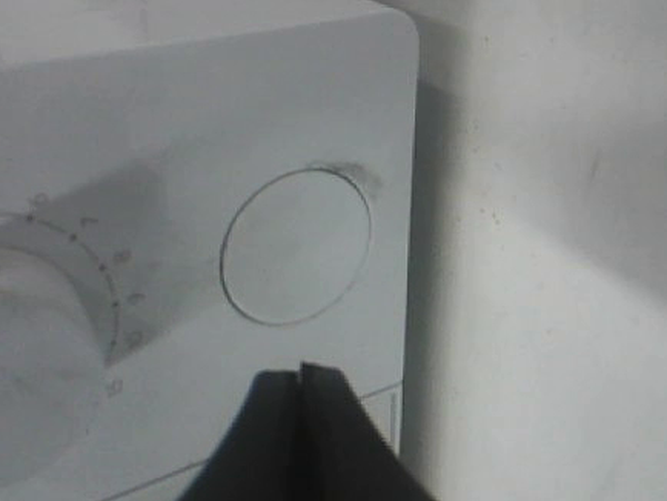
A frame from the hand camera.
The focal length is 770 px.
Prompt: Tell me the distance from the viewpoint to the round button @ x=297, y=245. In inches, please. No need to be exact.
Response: 6

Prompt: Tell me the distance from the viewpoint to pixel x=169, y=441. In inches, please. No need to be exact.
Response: 6

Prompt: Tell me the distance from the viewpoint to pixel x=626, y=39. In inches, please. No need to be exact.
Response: 5

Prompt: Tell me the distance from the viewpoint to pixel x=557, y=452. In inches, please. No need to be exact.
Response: 7

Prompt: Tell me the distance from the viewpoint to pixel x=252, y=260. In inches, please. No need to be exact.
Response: 6

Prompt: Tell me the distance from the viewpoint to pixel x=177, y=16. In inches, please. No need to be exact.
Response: 6

